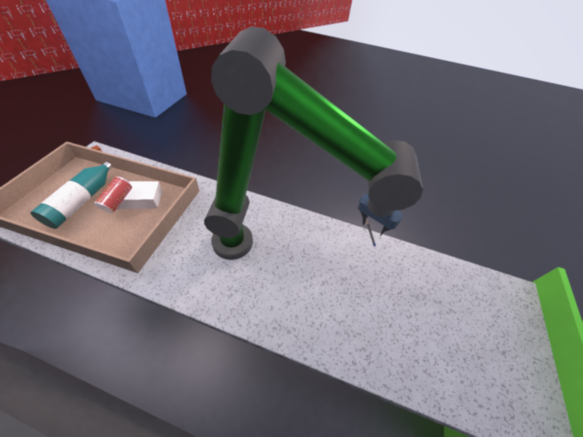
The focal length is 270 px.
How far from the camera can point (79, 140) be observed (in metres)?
2.24

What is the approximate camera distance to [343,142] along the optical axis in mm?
531

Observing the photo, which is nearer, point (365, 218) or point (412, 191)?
point (412, 191)

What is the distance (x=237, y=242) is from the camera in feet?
2.98

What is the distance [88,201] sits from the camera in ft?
3.42

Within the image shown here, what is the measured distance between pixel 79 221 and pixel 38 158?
167.3 centimetres

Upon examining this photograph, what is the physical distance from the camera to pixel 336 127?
0.52 metres

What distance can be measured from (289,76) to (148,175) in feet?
2.89

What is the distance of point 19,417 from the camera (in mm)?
375

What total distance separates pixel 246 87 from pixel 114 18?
225.9 cm

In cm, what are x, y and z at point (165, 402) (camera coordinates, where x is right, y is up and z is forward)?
(-55.5, -80.7, 118.5)

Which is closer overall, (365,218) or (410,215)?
(365,218)

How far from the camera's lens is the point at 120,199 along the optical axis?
965mm

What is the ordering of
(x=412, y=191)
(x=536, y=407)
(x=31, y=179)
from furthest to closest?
1. (x=31, y=179)
2. (x=536, y=407)
3. (x=412, y=191)

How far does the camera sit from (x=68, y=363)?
49.19 inches

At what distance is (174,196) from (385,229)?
0.82 m

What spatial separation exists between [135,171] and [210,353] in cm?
91.6

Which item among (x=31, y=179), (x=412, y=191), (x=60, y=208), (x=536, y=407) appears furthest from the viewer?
(x=31, y=179)

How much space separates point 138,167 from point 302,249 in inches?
29.79

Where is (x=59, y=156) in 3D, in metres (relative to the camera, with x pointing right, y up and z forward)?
(-0.962, 0.255, 1.119)

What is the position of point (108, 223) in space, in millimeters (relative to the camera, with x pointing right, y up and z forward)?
(-667, -20, 983)

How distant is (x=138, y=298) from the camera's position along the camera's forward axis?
4.786 ft

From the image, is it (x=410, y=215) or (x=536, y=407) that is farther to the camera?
(x=410, y=215)
